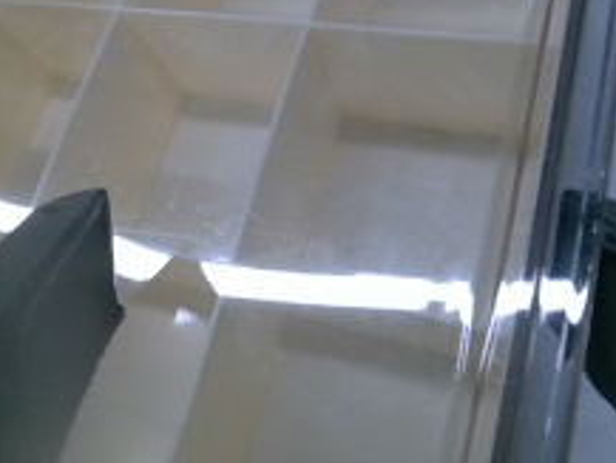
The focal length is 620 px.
sensor-to-spot at x=117, y=404 distance ... 18.2 centimeters
3D distance between the spot at x=393, y=46 and the spot at x=117, y=404 ... 12.7 centimeters
the spot at x=393, y=46 depth (from camera) ... 15.3 centimeters
